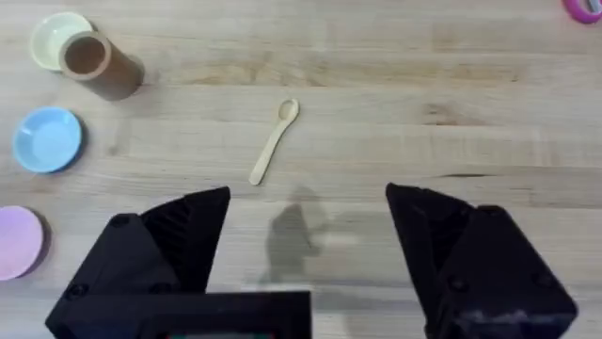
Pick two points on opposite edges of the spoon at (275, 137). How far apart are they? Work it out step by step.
Real span ≈ 11.2 cm
Endpoints: (252, 184), (295, 98)
Apparent span = sqrt((295 - 252)^2 + (184 - 98)^2) = 96 px
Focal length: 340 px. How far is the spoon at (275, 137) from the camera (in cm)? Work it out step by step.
Depth = focal length * real span / apparent span = 340 * 11.2 / 96 = 39.7 cm
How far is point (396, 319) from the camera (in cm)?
35.5
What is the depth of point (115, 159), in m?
0.402
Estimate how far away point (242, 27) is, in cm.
43.0
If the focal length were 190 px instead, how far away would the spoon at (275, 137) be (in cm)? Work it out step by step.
Depth = focal length * real span / apparent span = 190 * 11.2 / 96 = 22.2 cm
